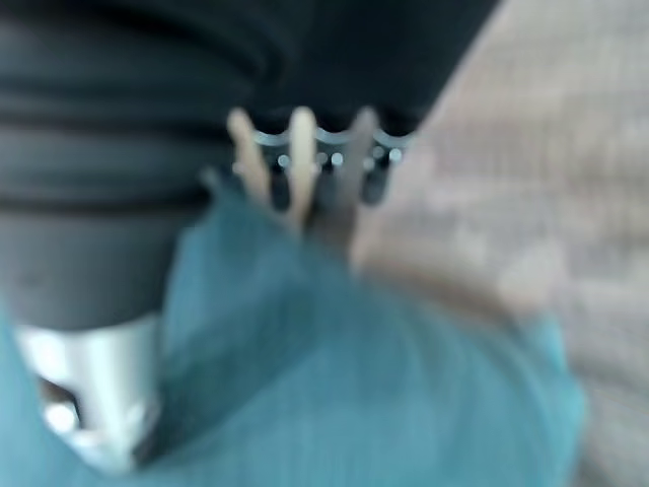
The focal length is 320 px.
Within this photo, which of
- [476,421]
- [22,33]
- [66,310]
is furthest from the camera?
[476,421]

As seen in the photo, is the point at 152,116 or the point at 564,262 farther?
the point at 564,262

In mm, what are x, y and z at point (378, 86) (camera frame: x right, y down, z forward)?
(18, -44, 82)

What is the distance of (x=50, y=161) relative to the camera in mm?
51

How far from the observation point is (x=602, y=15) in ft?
0.503

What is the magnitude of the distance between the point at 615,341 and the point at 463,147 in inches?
4.94

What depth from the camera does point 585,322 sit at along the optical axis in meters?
0.160

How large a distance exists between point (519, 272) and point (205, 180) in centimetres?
17.7

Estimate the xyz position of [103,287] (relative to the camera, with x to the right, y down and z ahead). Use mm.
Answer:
(-42, 6, 66)

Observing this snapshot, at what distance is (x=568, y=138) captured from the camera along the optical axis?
0.163m

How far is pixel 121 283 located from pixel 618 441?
225 mm

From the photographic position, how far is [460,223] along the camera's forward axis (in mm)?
193

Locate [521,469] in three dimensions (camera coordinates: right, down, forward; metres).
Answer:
(0.083, 0.082, 0.124)

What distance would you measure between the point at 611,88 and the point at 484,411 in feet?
0.539

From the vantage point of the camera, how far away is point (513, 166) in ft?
0.580

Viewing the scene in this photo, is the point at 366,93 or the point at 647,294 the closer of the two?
the point at 366,93

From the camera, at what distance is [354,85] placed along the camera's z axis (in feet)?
0.260

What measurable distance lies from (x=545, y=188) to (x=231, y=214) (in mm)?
162

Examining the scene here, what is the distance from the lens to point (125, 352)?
75 millimetres

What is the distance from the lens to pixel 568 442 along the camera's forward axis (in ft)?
0.441

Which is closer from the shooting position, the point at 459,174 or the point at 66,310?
the point at 66,310

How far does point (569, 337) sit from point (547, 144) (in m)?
0.100

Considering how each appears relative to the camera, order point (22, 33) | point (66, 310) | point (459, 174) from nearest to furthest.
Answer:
point (22, 33) → point (66, 310) → point (459, 174)
